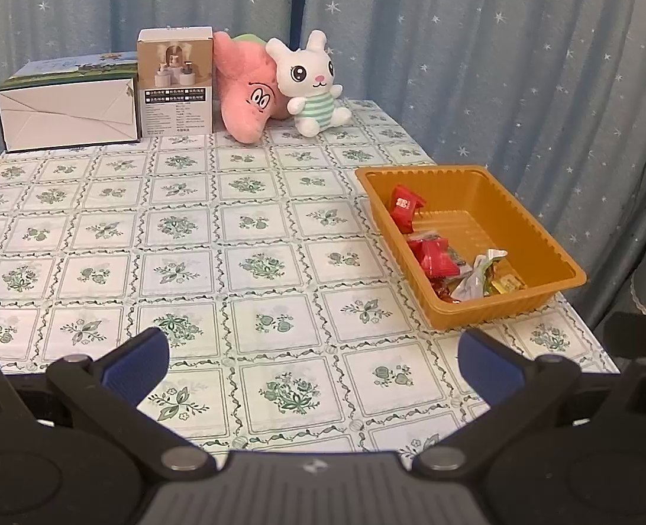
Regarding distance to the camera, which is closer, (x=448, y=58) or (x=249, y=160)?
(x=249, y=160)

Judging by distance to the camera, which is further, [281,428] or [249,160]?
[249,160]

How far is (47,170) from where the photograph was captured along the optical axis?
24.39 inches

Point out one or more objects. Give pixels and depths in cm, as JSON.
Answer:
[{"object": "white box", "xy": [67, 112], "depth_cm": 64.4}, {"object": "small carton", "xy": [176, 82], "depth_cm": 69.2}, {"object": "white rabbit plush", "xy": [309, 88], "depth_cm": 74.1}, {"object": "pink plush", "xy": [247, 94], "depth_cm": 74.2}, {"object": "green floral checked cloth", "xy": [185, 230], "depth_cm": 55.3}, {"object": "orange tray", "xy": [540, 230], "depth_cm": 52.1}]

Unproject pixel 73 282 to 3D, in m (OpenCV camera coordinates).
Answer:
(-0.288, 0.028, 0.455)

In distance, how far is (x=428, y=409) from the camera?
1.277 feet

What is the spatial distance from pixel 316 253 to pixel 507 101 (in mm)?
778

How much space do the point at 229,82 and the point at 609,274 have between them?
1.351 meters

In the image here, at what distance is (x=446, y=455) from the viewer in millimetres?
63

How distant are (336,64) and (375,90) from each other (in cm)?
13.7

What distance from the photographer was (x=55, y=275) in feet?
1.507

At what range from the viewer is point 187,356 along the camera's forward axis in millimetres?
407

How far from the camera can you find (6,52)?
2.876 feet

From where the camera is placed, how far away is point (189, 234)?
0.546 meters

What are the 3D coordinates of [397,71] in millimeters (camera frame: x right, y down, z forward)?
(184, -464, 1001)

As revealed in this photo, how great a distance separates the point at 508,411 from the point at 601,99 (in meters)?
1.292

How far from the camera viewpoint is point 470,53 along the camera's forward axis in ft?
3.143
